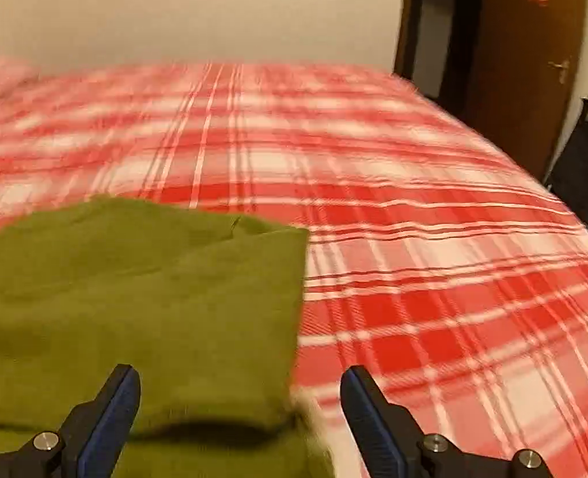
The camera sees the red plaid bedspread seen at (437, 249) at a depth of 12.9 in.
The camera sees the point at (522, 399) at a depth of 7.5 in.
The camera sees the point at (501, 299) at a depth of 10.8 in.
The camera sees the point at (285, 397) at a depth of 6.4 in.
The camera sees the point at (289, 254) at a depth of 10.1 in.
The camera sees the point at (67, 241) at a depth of 10.1 in.
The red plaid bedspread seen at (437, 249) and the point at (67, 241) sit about 13.4 in from each other.
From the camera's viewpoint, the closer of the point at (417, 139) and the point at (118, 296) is the point at (118, 296).
